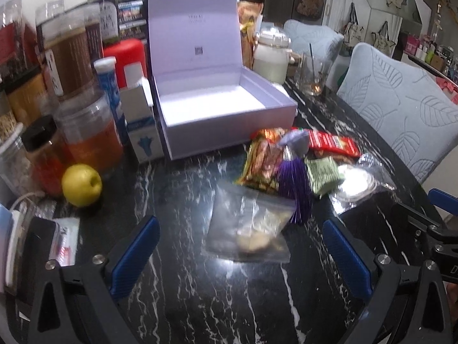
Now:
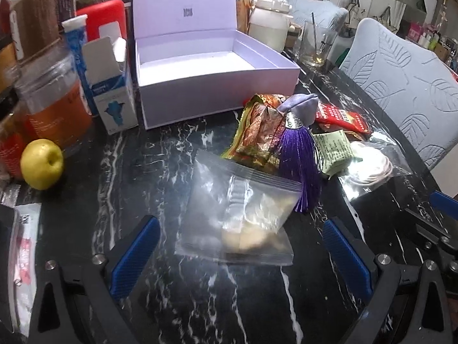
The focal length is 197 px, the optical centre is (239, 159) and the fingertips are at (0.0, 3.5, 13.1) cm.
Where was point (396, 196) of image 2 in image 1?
[383, 208]
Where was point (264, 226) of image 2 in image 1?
[267, 232]
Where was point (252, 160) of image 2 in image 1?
[258, 185]
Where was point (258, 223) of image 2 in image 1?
[262, 230]
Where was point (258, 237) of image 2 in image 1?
[262, 241]
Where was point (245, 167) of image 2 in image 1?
[253, 190]
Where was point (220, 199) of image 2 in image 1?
[235, 214]
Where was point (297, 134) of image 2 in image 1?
[292, 164]
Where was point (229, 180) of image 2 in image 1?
[241, 200]
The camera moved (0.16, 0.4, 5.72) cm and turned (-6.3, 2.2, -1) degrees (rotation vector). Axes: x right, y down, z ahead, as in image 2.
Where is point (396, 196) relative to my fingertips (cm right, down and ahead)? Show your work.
Same point in image 1: (383, 208)
Lens distortion: too large to triangulate
Depth ≈ 19.9 cm
Right of the camera ≈ 21.2 cm
Down from the camera ≈ 4.9 cm
From the fingertips = (right, down, depth) - fingertips = (21.2, 4.9, 19.9) - (0.0, 3.5, 13.1) = (21.2, 1.4, 6.8) cm
Between the fingers? no
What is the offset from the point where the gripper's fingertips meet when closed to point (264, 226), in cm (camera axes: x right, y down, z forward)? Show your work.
Same point in image 1: (267, 232)
Lens distortion: too large to triangulate
Depth ≈ 13.2 cm
Right of the camera ≈ 1.8 cm
Down from the camera ≈ 4.7 cm
From the fingertips = (right, down, depth) - fingertips = (1.8, 4.7, 13.2) - (0.0, 3.5, 13.1) = (1.8, 1.2, 0.1) cm
Between the fingers? maybe
